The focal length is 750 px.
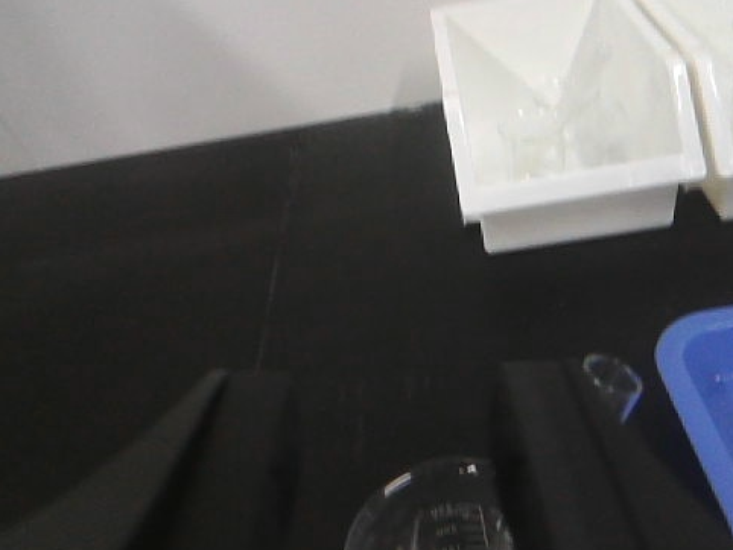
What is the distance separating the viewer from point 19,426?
0.496 m

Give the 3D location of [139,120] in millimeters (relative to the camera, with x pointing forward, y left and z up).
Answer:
(763, 234, 158)

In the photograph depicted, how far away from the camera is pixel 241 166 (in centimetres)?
70.6

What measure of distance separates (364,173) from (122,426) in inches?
11.46

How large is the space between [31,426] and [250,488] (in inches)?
18.13

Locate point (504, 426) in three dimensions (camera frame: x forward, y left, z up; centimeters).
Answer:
(9.9, -1.8, -2.0)

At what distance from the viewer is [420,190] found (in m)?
0.606

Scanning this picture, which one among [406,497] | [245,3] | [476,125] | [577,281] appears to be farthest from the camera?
[245,3]

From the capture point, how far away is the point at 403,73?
720 mm

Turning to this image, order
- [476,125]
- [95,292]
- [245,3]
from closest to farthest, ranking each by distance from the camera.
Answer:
[476,125], [95,292], [245,3]

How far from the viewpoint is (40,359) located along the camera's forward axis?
54.5cm

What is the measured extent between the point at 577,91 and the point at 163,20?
1.274 ft

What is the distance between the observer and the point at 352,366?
0.469 meters

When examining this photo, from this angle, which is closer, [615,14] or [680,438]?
[680,438]

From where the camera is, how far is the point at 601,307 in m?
0.460

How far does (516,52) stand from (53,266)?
43.6cm

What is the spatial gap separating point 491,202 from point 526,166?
0.252 feet

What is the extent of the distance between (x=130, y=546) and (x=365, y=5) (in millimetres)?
669

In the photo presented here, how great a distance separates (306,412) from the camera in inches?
17.64

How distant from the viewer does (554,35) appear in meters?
0.626

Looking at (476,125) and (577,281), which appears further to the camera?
(476,125)

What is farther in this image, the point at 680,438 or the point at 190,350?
the point at 190,350

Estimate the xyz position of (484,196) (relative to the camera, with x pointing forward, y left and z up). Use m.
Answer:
(0.472, -0.075, 0.050)
